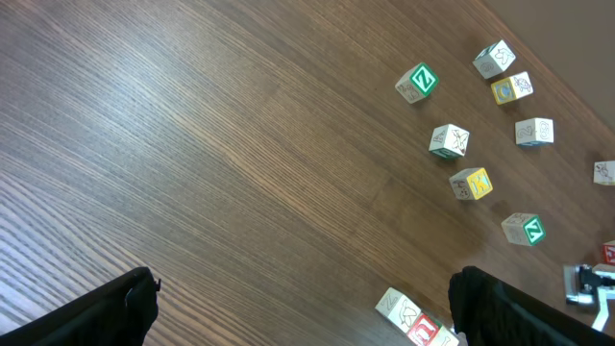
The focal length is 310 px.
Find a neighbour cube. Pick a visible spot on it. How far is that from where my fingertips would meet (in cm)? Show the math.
Where the fingertips would meet: at (304, 284), depth ≈ 9.5 cm
Neighbour cube: at (496, 57), depth ≈ 38.5 cm
Forward = object depth − fingertip depth = 38.5 − 9.5 = 29.0 cm
Right of the fingertips ≈ 23.6 cm
Down from the fingertips ≈ -17.9 cm
Total distance = √(forward² + right² + down²) = √(29.0² + 23.6² + (-17.9)²) = 41.5 cm
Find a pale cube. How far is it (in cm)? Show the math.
Pixel: (534, 134)
Edge pixels: (534, 118), (534, 145)
Span in the image = 145 − 118 = 27 px
True span ≈ 3.4 cm
Distance = focal length × true span ÷ span in the image = 310 × 3.4 ÷ 27 = 39.0 cm
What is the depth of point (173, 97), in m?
0.309
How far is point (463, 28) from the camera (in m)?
0.411
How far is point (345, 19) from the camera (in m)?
0.366
